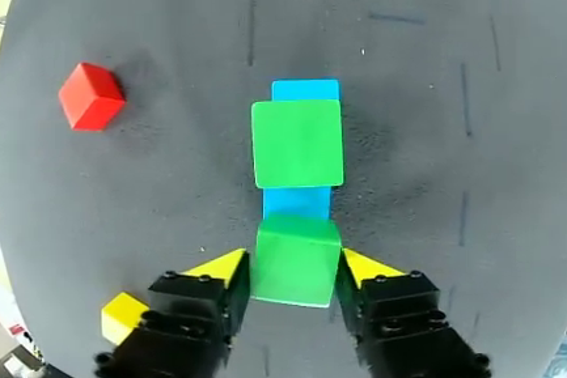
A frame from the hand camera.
Operator: How wide does the green cube near (296, 135) measure? Measure in millimeters. Format: JSON
Robot: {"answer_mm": 30}
Operator: I want to know how far the green cube near (296, 135) is from the camera. Measure in millimeters. Format: JSON
Robot: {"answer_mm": 92}
